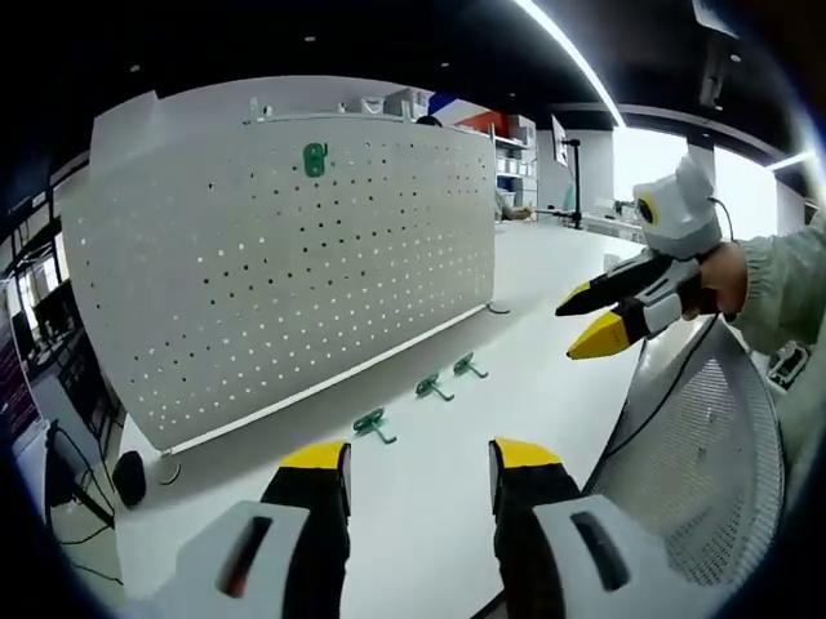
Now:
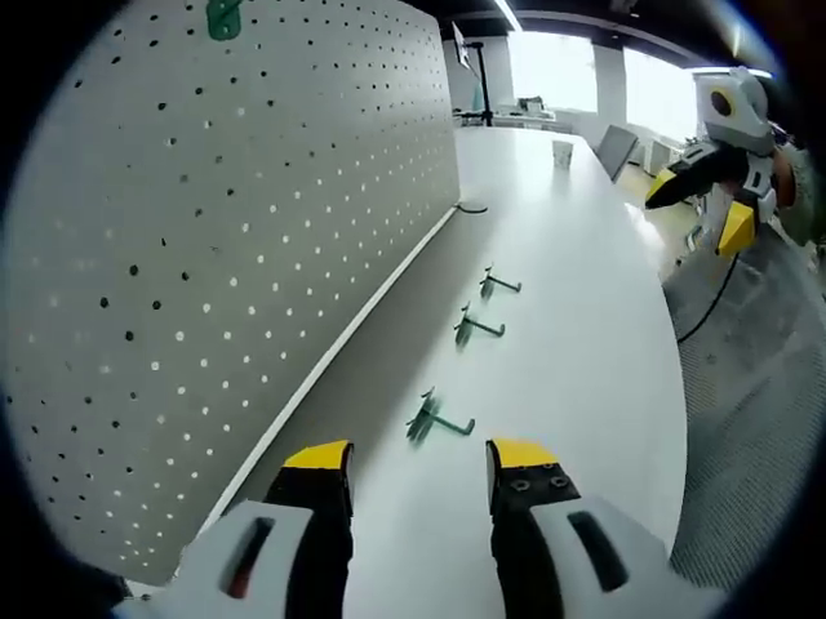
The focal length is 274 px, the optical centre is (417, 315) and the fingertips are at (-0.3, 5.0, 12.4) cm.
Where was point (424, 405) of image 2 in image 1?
[372, 418]
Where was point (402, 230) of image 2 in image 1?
[421, 314]
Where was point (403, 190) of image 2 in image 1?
[430, 285]
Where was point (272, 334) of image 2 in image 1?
[294, 355]
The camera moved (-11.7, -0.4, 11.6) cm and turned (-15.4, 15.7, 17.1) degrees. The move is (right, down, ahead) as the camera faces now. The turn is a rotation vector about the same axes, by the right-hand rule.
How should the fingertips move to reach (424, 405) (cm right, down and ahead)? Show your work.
Same point in image 1: (372, 418)
Lens distortion: small
With the camera's turn undone = (372, 418) rotated by (15.4, -15.7, -17.1) degrees = (319, 364)
Parallax in x = 319 - 424 = -105 px
Pixels from centre = 319 - 417 = -98 px
Depth = (focal length · move right - pixels from centre · move ahead) / parallax = (274 · (-11.7) - (-98) · 11.6) / (-105) = (-3205.8 - (-1136.8)) / (-105) = -2069 / (-105) = 19.7 cm
Right of the camera ≈ 0.5 cm
Down from the camera ≈ 6.8 cm
Offset = (right, down, depth) - fingertips = (0.5, 6.8, 19.7) - (-0.3, 5.0, 12.4) = (0.8, 1.8, 7.3) cm
Between the fingers? no
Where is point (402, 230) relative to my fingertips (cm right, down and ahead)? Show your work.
Same point in image 1: (421, 314)
Lens distortion: small
With the camera's turn undone = (421, 314) rotated by (15.4, -15.7, -17.1) degrees = (332, 248)
Parallax in x = 332 - 402 = -70 px
Pixels from centre = 332 - 417 = -85 px
Depth = (focal length · move right - pixels from centre · move ahead) / parallax = (274 · (-11.7) - (-85) · 11.6) / (-70) = (-3205.8 - (-986)) / (-70) = -2219.8 / (-70) = 31.7 cm
Right of the camera ≈ -1.8 cm
Down from the camera ≈ -10.2 cm
Offset = (right, down, depth) - fingertips = (-1.8, -10.2, 31.7) - (-0.3, 5.0, 12.4) = (-1.5, -15.2, 19.3) cm
Between the fingers? no
